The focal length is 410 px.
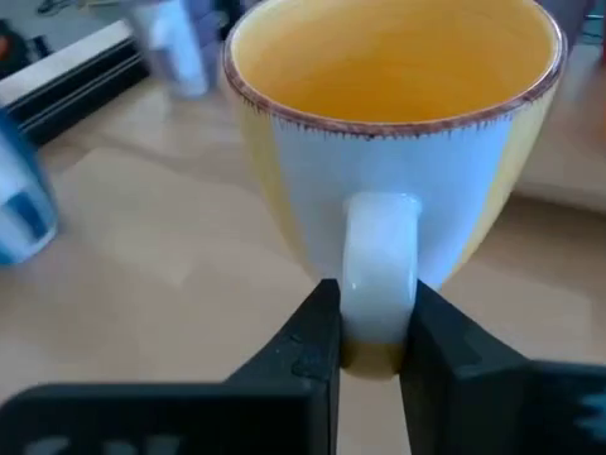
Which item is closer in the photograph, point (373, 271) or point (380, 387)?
point (373, 271)

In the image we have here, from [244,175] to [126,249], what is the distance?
0.358 ft

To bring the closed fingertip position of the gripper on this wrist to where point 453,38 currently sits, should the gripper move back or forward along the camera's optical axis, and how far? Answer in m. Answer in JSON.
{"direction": "forward", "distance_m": 0.021}

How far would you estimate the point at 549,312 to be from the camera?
22.7 centimetres

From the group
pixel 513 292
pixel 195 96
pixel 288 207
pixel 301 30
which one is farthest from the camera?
pixel 195 96

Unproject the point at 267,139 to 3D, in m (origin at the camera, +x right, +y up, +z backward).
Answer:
(-0.009, 0.021, -0.099)

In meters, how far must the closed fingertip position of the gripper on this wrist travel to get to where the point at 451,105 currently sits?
0.08

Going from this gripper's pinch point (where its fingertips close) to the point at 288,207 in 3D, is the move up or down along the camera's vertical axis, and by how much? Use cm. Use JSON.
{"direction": "up", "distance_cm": 2.4}

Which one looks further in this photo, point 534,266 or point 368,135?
point 534,266

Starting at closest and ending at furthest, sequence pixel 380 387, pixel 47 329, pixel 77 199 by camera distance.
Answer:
pixel 380 387, pixel 47 329, pixel 77 199

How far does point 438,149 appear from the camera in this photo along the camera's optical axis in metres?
0.09

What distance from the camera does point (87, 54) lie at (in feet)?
1.71

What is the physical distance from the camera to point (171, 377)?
230 mm

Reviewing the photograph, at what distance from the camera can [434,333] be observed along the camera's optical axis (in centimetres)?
7.2

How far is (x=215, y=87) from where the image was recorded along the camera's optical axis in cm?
45.6

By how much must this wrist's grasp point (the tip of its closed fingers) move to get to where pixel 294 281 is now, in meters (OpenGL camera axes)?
(-0.020, -0.016, -0.157)

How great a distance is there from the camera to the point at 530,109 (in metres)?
0.09

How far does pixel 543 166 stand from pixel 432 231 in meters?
0.19

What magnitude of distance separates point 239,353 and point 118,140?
0.901 feet

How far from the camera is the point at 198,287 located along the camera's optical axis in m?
0.27

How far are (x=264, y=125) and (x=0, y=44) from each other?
1905 millimetres

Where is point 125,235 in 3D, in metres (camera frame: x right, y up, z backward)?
(-0.133, -0.006, -0.314)

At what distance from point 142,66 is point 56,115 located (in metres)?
0.12

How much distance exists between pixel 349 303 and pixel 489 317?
0.18 meters

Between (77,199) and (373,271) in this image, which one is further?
(77,199)

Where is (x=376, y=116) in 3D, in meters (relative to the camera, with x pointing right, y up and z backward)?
(0.028, 0.042, -0.156)

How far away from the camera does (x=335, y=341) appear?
0.07m
